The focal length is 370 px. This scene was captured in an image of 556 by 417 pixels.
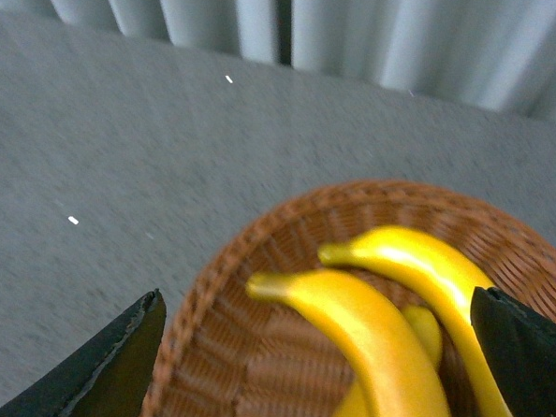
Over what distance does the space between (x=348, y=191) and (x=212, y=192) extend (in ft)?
0.458

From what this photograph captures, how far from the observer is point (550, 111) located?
428 mm

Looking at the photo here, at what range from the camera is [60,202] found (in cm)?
34.8

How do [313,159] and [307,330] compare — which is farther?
[313,159]

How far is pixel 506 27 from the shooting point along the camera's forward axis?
384mm

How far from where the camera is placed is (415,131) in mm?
399

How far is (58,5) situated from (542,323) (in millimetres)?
663

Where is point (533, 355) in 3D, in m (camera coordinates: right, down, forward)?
(0.054, 0.031, 0.079)

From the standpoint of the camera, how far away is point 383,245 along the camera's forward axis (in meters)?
0.265

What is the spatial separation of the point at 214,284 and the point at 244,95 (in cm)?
27.9

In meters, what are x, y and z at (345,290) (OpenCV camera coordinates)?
(0.039, 0.047, 0.212)

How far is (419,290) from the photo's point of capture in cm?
25.8

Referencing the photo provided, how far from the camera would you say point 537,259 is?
0.767 feet

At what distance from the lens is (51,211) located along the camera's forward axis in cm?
34.2

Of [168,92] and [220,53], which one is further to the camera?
[220,53]

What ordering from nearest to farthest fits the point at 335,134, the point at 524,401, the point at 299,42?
the point at 524,401, the point at 335,134, the point at 299,42

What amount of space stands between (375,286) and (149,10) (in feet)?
1.539

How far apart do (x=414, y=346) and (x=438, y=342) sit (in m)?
0.049

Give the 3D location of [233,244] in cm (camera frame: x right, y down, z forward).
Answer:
(-2.9, 2.4, 24.4)

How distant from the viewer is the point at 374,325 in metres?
0.196

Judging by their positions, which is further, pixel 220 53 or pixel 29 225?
pixel 220 53

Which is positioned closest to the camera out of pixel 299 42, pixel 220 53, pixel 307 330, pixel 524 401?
pixel 524 401
